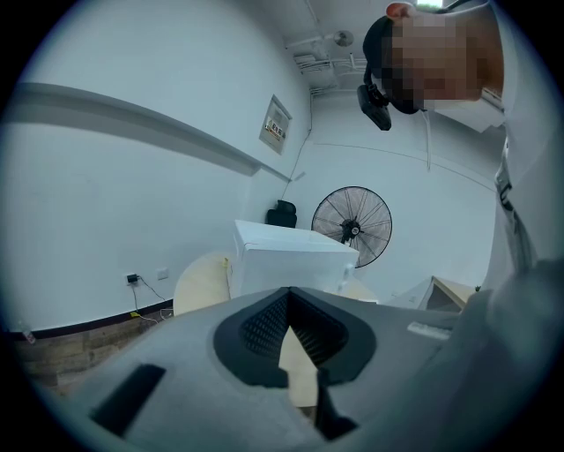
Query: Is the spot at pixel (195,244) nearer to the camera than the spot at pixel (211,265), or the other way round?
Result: spot at pixel (211,265)
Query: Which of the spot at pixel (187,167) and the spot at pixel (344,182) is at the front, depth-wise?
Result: spot at pixel (187,167)
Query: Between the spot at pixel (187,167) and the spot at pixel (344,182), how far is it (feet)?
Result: 5.7
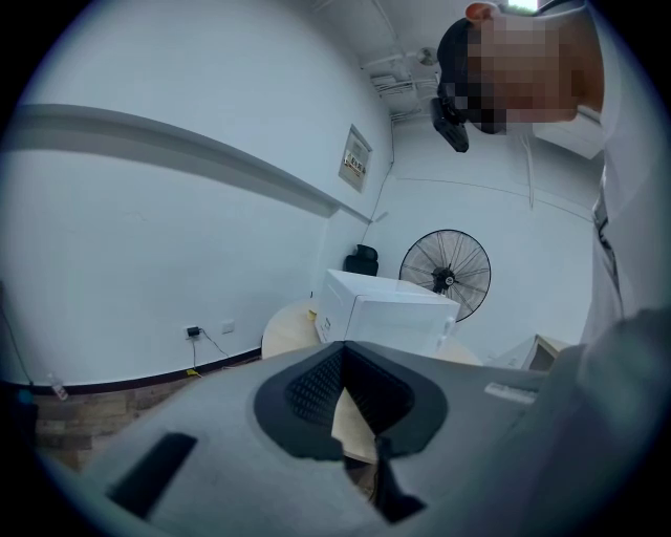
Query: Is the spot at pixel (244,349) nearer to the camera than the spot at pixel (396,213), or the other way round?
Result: spot at pixel (244,349)
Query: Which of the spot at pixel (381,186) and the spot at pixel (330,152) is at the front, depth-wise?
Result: spot at pixel (330,152)
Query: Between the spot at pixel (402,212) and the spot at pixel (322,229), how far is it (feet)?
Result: 3.4
